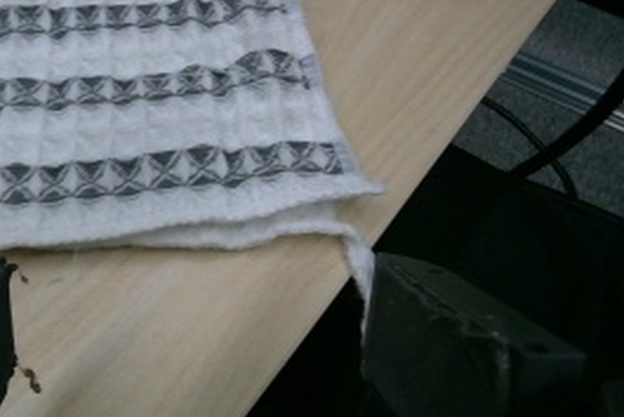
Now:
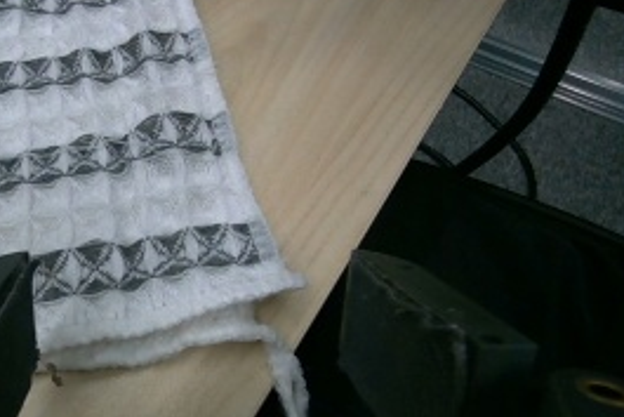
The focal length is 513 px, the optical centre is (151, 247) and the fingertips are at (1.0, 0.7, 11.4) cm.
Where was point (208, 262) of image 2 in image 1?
[299, 168]
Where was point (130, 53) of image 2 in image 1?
[229, 4]
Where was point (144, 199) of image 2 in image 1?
[244, 117]
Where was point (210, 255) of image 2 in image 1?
[301, 164]
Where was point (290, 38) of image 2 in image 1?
[367, 6]
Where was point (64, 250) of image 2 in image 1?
[176, 151]
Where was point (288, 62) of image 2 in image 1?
[365, 24]
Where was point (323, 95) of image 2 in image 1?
[398, 51]
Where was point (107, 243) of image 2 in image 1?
[213, 147]
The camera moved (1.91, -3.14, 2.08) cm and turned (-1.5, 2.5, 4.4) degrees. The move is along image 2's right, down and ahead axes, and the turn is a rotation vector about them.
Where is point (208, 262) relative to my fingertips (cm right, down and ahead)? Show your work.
Match in image 1: (299, 168)
Lens distortion: small
With the camera's turn undone = (299, 168) rotated by (1.5, -2.5, -4.4) degrees = (269, 145)
Shift in y = 145 - 262 = -117 px
Pixels from centre = 145 - 247 = -102 px
Depth = (focal length * move down - pixels from centre * move ahead) / shift = (513 * (-3.14) - (-102) * 2.08) / (-117) = (-1610.82 - (-212.16)) / (-117) = -1398.66 / (-117) = 12.0 cm
Right of the camera = (x - centre x) * depth / focal length = (208 - 151) * 12.0 / 513 = 1.3 cm
Down from the camera = (y - centre y) * depth / focal length = (262 - 247) * 12.0 / 513 = 0.4 cm
Offset = (right, down, depth) - fingertips = (1.3, 0.4, 12.0) - (1.0, 0.7, 11.4) = (0.3, -0.3, 0.6) cm
Would closing now pinch that exact spot? maybe
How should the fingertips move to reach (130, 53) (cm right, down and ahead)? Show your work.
Match in image 1: (229, 4)
Lens distortion: small
With the camera's turn undone = (229, 4) rotated by (1.5, -2.5, -4.4) degrees = (188, -16)
Shift in y = -16 - 53 = -69 px
Pixels from centre = -16 - 247 = -263 px
Depth = (focal length * move down - pixels from centre * move ahead) / shift = (513 * (-3.14) - (-263) * 2.08) / (-69) = (-1610.82 - (-547.04)) / (-69) = -1063.78 / (-69) = 15.4 cm
Right of the camera = (x - centre x) * depth / focal length = (130 - 151) * 15.4 / 513 = -0.6 cm
Down from the camera = (y - centre y) * depth / focal length = (53 - 247) * 15.4 / 513 = -5.8 cm
Offset = (right, down, depth) - fingertips = (-0.6, -5.8, 15.4) - (1.0, 0.7, 11.4) = (-1.6, -6.5, 4.0) cm
Would closing now pinch that exact spot? no
